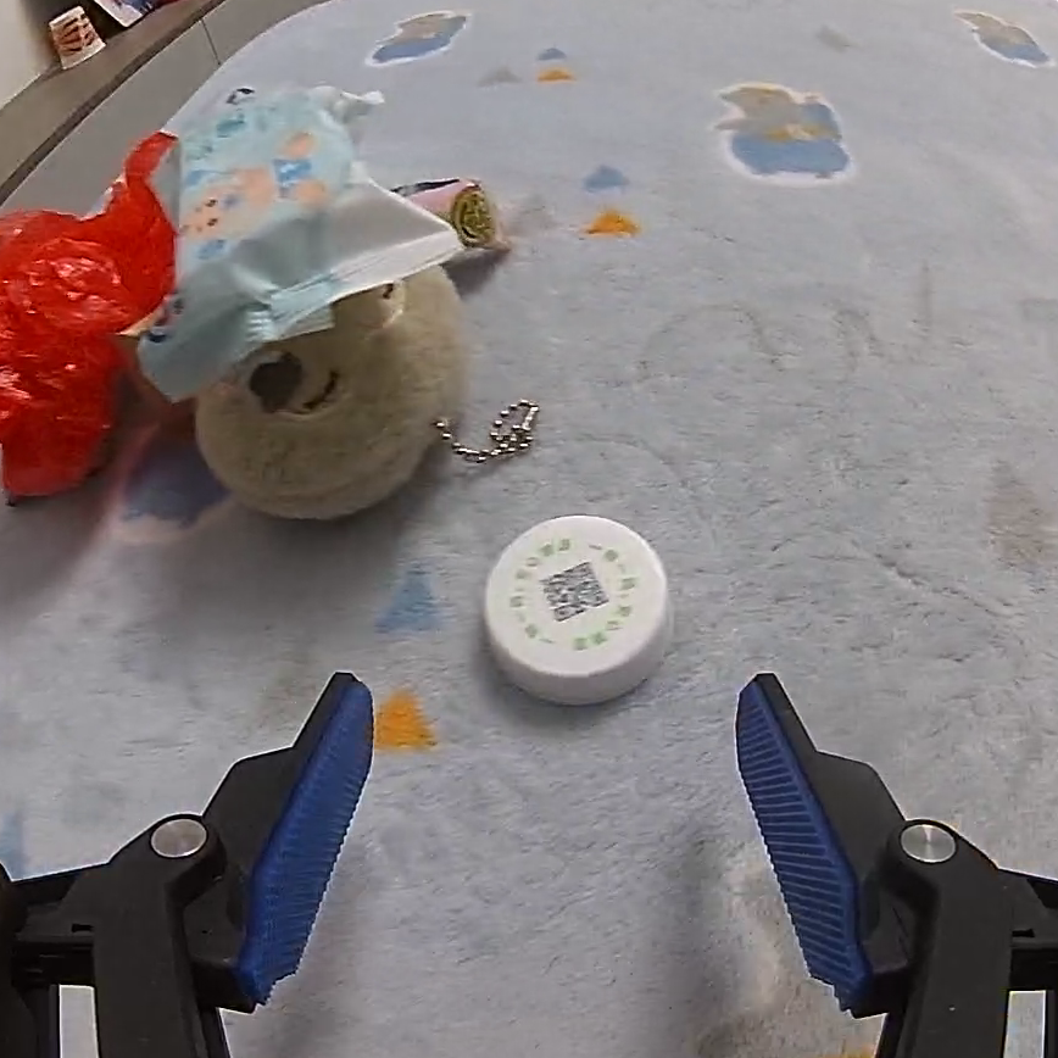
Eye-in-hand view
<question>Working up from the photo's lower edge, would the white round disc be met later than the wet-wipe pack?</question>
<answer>No.</answer>
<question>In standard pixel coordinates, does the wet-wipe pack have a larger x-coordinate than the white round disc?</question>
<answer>No.</answer>
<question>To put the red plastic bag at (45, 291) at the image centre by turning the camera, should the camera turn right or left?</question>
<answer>Left.</answer>
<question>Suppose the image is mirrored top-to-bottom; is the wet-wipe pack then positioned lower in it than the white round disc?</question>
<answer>Yes.</answer>
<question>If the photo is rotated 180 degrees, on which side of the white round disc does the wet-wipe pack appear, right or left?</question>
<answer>Right.</answer>
